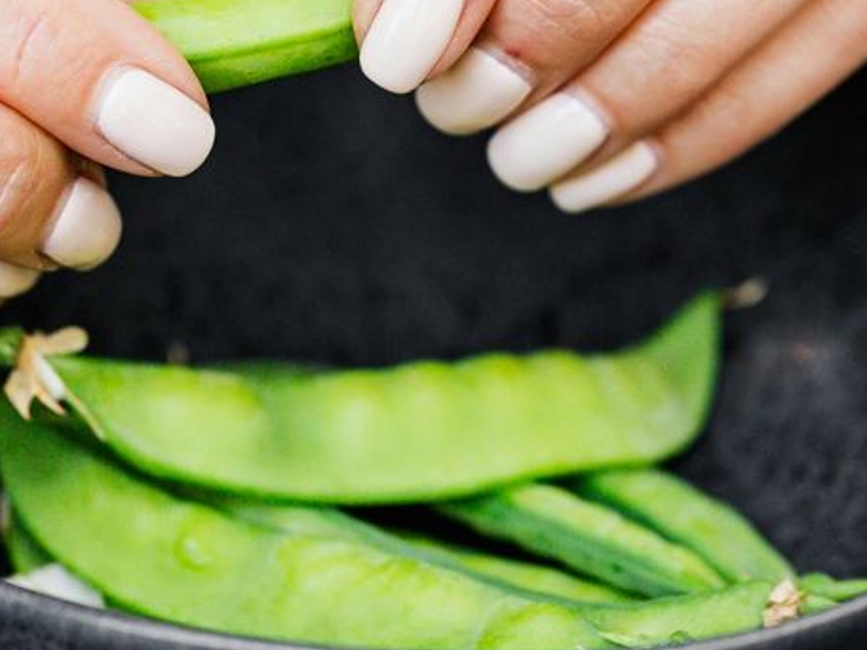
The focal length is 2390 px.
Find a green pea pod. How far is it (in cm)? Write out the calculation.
Location: (307, 569)
Endpoints: (16, 510), (803, 609)
Size in pixels = sqrt((803 - 16)^2 + (609 - 510)^2) = 793 px
Real size: about 9.6 cm
Distance from the camera = focal length * real size / size in pixels = 2390 * 9.6 / 793 = 28.9 cm
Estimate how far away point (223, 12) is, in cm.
28.5
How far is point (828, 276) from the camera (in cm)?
35.2
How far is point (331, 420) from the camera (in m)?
0.314
